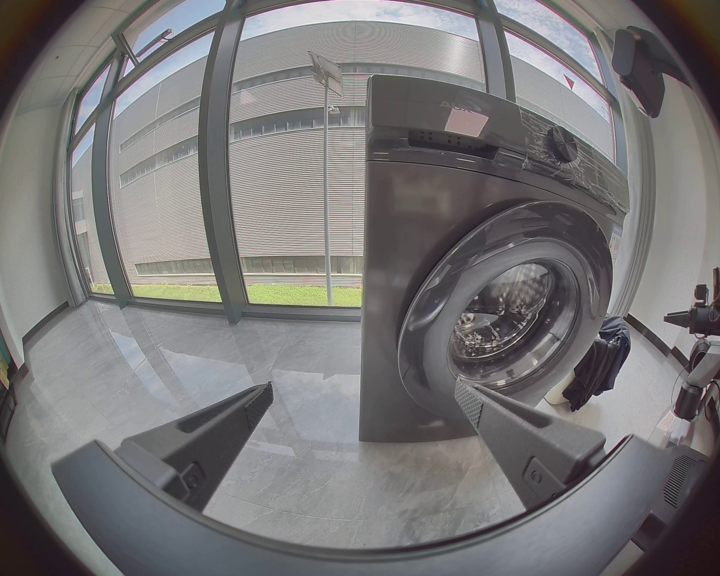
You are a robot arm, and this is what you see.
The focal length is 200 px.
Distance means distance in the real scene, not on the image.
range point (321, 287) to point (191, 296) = 1046 mm
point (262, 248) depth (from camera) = 1053 mm
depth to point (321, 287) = 1155 mm
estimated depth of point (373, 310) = 303 mm
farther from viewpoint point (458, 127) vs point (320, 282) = point (320, 282)
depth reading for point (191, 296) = 1196 mm
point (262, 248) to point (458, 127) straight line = 1111 mm
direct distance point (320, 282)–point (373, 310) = 877 mm
